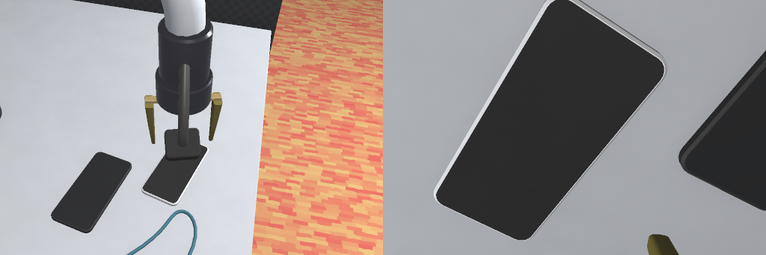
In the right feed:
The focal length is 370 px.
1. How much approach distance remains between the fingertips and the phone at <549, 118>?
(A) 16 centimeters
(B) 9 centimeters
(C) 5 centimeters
B
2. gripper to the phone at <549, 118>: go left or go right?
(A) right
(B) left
A
